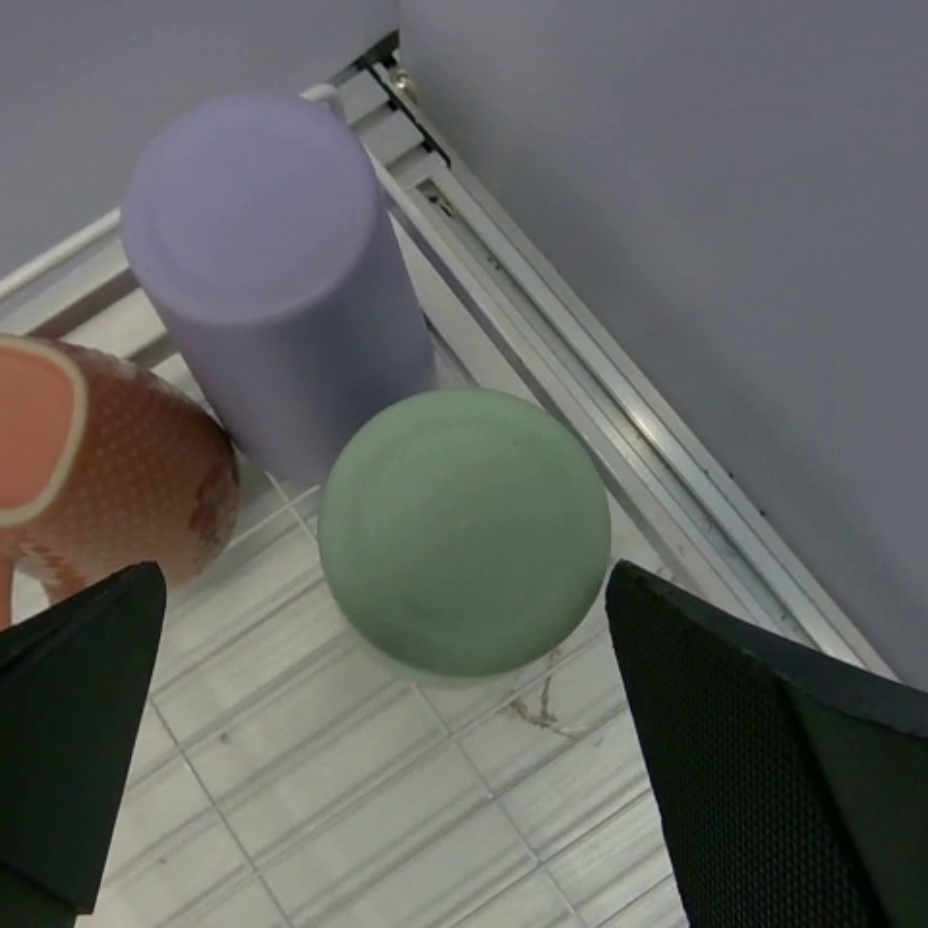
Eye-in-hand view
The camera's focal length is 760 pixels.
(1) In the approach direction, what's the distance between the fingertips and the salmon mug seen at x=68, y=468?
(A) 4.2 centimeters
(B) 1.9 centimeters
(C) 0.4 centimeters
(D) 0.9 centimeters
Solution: (A) 4.2 centimeters
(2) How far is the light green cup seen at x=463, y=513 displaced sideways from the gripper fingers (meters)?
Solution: right by 0.017 meters
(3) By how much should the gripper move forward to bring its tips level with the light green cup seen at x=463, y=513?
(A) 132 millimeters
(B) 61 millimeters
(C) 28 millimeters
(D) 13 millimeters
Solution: (D) 13 millimeters
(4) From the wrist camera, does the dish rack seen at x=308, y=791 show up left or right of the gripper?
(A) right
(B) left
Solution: (B) left
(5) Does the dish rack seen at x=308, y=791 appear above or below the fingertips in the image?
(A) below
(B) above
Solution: (A) below
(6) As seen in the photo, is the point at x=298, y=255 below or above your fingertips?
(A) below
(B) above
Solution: (B) above
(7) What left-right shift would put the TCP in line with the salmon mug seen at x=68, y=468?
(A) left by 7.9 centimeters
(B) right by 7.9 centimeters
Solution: (A) left by 7.9 centimeters
